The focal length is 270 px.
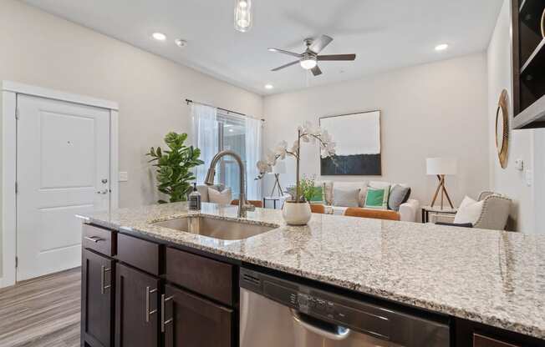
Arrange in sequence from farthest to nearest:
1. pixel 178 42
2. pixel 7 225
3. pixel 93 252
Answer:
pixel 178 42 → pixel 7 225 → pixel 93 252

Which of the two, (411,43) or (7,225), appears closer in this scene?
(7,225)

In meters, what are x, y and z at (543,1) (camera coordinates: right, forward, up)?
(0.89, 0.88, 0.57)

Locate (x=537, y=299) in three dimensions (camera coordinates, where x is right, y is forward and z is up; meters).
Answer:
(0.57, 0.57, -0.27)

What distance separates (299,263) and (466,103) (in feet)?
15.0

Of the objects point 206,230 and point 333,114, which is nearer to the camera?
point 206,230

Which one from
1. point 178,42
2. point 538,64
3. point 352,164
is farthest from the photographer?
point 352,164

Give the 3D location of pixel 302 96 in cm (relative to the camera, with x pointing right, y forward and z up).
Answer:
(64, 581, 167)

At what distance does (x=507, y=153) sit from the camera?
108 inches

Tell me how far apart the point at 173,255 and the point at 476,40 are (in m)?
4.60

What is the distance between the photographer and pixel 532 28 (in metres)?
0.92

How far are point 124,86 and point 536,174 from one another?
4450 mm

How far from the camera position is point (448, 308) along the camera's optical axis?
56 cm

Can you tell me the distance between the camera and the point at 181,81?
4.46 meters

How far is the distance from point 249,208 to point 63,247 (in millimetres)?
2716

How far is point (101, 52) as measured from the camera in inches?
136

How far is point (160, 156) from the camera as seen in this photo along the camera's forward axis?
3.88m

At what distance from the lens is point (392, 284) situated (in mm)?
658

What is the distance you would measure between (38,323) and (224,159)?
369 cm

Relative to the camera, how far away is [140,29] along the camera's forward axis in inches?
133

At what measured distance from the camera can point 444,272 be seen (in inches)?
29.0

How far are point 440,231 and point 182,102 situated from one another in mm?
4209

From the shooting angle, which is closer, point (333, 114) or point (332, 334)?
point (332, 334)
